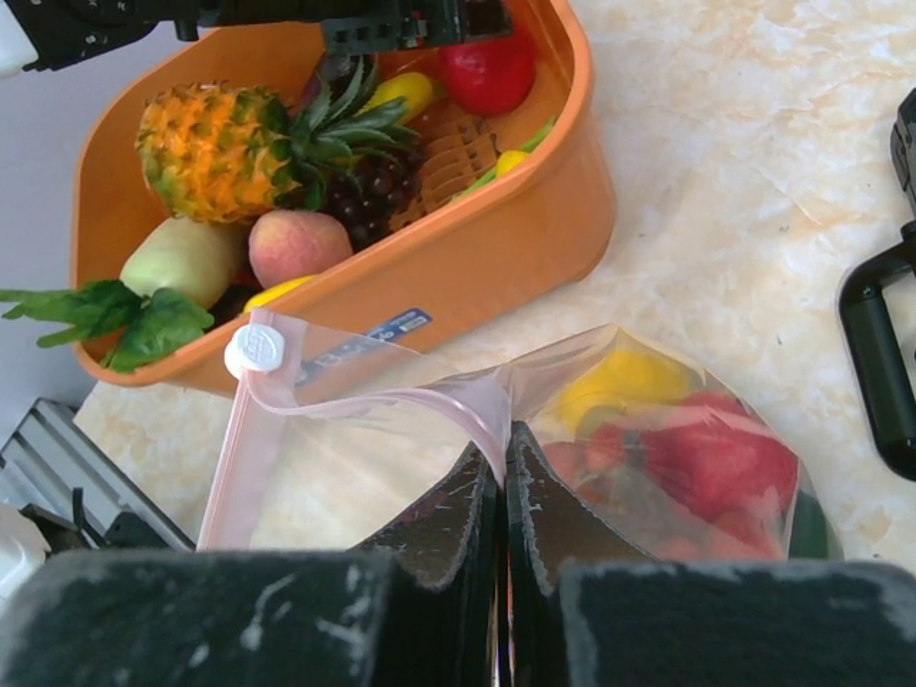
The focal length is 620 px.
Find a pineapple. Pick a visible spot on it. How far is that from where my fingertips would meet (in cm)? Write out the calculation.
Where the fingertips would meet: pixel (504, 433), depth ≈ 14.9 cm
Pineapple: pixel (241, 161), depth ≈ 41.8 cm
Ahead = object depth − fingertip depth = 41.8 − 14.9 = 26.9 cm
Right of the fingertips ≈ -18.6 cm
Down from the fingertips ≈ -14.7 cm
Distance = √(ahead² + right² + down²) = √(26.9² + (-18.6)² + (-14.7)²) = 35.9 cm
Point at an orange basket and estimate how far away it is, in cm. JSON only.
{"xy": [481, 251], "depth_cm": 37.7}
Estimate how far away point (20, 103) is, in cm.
55.2
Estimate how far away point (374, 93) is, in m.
0.483
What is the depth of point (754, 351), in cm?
41.5
